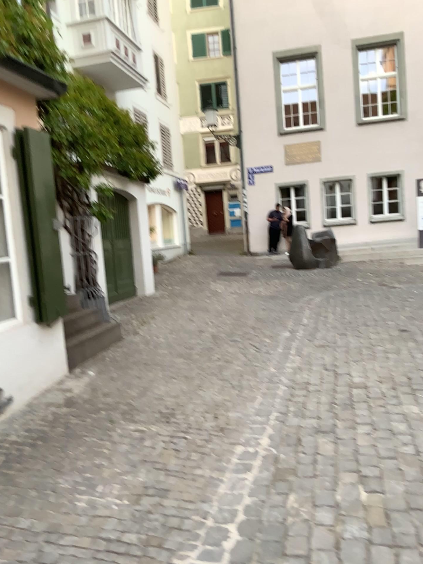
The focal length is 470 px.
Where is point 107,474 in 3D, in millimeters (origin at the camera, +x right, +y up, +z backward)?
(-621, -1148, -2823)

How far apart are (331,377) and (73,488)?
244cm

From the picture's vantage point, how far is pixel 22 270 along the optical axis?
13.5ft

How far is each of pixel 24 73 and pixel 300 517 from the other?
12.8 feet

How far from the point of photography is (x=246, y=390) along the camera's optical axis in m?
4.09

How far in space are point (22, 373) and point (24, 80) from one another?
246 cm

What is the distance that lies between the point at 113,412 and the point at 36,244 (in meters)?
1.64

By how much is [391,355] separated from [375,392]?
0.99 meters

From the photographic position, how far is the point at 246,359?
4912mm

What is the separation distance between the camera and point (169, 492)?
263 centimetres

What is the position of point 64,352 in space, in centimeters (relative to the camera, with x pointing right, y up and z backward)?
(-143, -69, -463)

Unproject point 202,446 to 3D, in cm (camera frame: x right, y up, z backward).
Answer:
(-6, -109, -315)

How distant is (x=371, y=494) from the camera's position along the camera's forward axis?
2.46 m

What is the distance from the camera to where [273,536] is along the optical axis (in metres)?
2.20

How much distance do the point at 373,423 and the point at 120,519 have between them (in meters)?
1.82

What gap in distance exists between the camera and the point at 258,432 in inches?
130

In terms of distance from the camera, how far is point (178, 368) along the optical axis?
4.68m

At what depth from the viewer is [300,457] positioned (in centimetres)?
292
